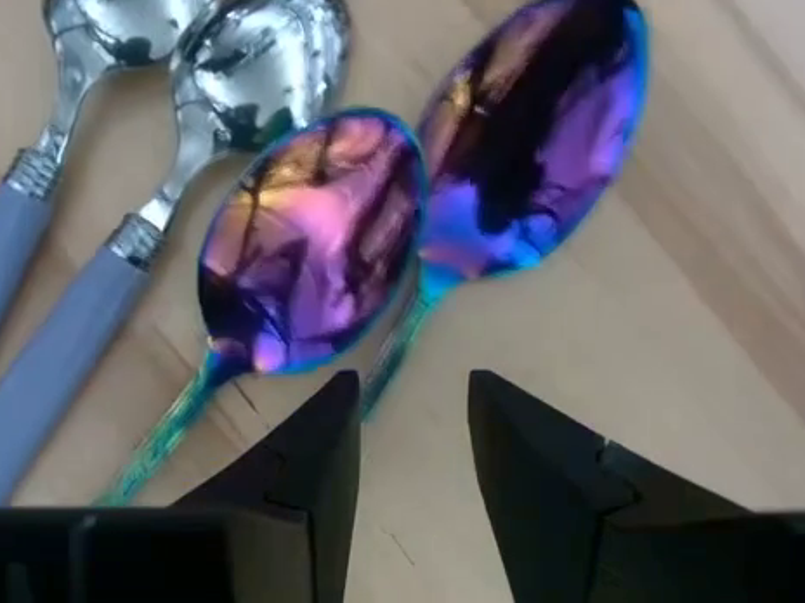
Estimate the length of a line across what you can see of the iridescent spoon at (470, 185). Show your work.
Real span ≈ 3.5 cm
Edge pixels: (425, 150), (553, 248)
Apparent span = √((553 - 425)² + (248 - 150)²) = 161 px
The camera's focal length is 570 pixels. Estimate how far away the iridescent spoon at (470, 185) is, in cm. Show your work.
Distance from the camera = focal length × real span / apparent span = 570 × 3.5 / 161 = 12.4 cm
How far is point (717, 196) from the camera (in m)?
0.14
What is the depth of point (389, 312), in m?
0.14
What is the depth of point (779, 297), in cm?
13.6
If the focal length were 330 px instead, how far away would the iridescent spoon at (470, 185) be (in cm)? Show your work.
Distance from the camera = focal length × real span / apparent span = 330 × 3.5 / 161 = 7.2 cm
